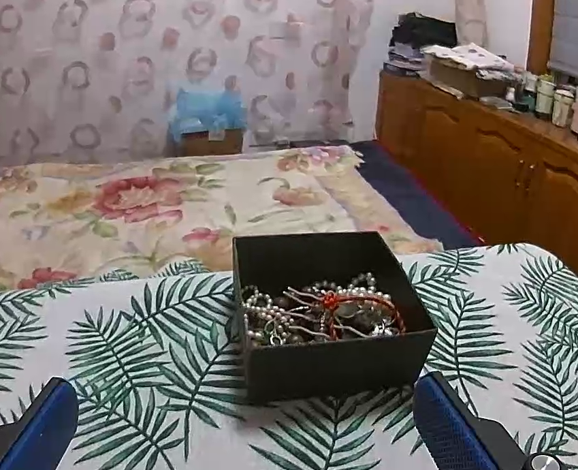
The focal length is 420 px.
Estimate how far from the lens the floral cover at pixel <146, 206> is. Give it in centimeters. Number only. 112
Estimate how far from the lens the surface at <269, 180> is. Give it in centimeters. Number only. 131
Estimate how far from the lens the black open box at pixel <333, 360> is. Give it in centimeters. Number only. 26
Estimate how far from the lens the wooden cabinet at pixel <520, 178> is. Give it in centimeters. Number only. 143
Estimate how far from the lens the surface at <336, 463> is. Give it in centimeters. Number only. 23
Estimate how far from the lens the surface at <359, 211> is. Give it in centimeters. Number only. 116
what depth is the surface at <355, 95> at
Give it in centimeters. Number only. 230
